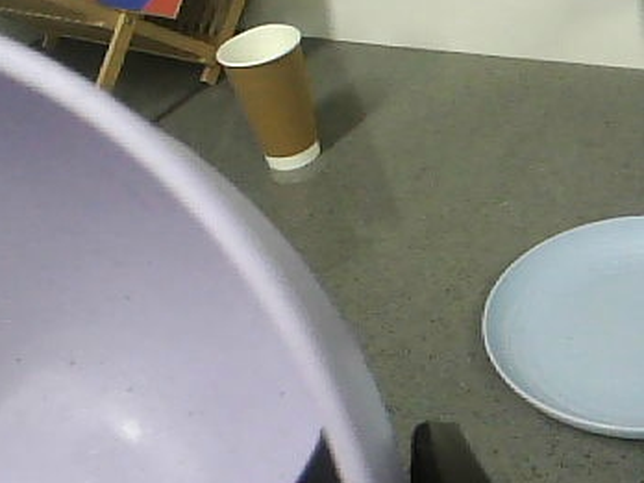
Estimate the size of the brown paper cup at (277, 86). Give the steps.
Physical size ≈ 14.8 cm
Edge pixels: (250, 30), (313, 158)
Apparent size = sqrt((313 - 250)^2 + (158 - 30)^2) = 143 px
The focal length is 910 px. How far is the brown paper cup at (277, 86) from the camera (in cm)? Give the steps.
Depth = focal length * physical size / apparent size = 910 * 14.8 / 143 = 94.2 cm
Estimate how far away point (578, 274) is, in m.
0.71
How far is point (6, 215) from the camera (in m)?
0.14
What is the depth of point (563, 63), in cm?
104.2
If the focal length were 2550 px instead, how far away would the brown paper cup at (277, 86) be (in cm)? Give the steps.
Depth = focal length * physical size / apparent size = 2550 * 14.8 / 143 = 263.9 cm
